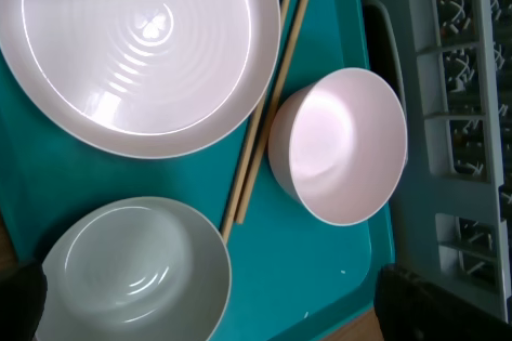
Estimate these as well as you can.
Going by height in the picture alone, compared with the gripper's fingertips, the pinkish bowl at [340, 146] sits higher.
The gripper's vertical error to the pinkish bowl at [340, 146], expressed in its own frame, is 6.2 centimeters down.
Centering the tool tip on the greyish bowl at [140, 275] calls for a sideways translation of 5.3 centimeters to the left.
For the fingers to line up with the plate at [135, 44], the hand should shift 5.3 centimeters to the left.
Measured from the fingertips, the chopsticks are 21.0 centimeters away.
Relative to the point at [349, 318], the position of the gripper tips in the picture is higher.
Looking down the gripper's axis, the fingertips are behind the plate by 17.8 centimeters.
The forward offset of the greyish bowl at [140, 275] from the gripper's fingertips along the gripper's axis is 12.2 centimeters.
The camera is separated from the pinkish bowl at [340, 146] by 31.6 centimeters.
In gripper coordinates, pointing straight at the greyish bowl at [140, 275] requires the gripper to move down.
